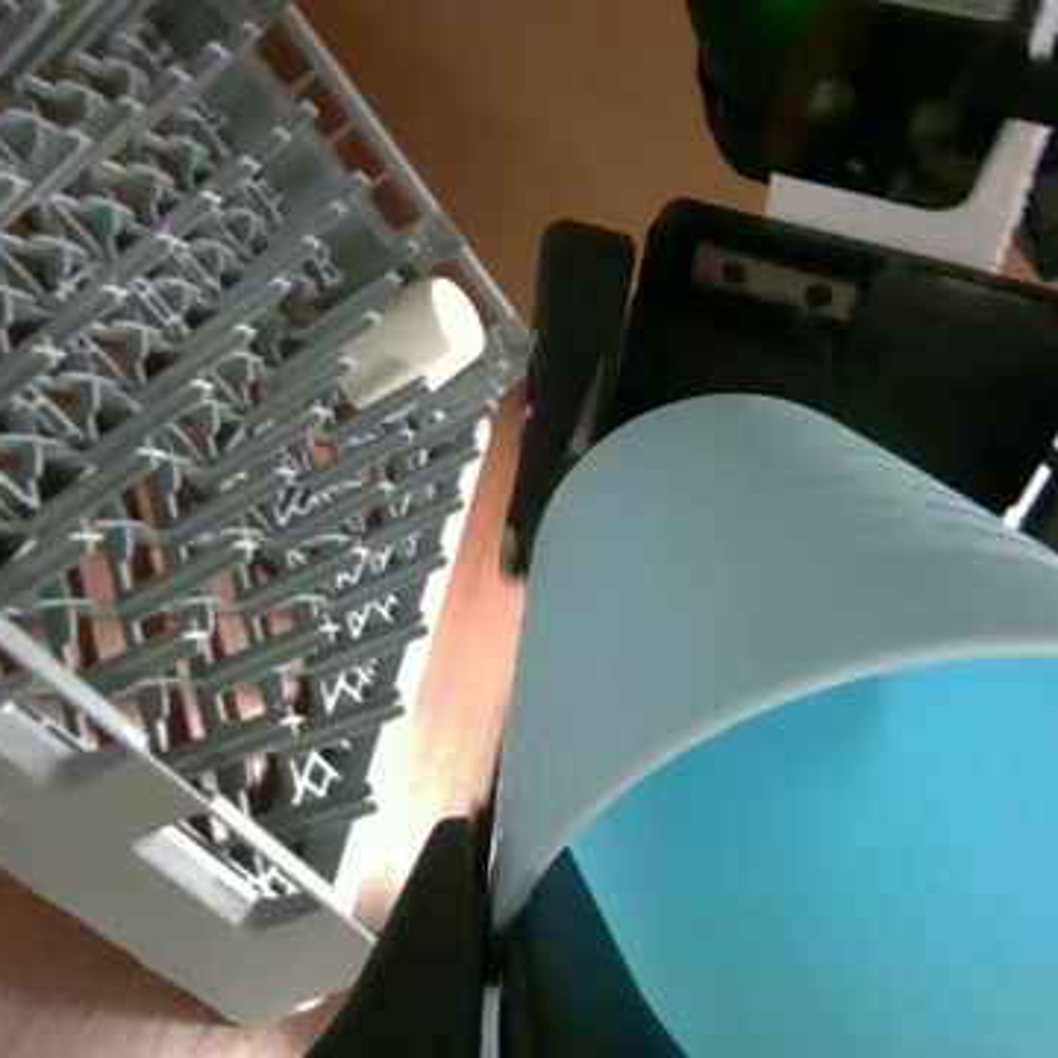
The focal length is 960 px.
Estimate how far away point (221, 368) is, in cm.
55.4
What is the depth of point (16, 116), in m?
0.473
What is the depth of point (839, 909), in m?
0.127
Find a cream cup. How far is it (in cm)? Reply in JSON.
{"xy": [418, 327], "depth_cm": 60.0}
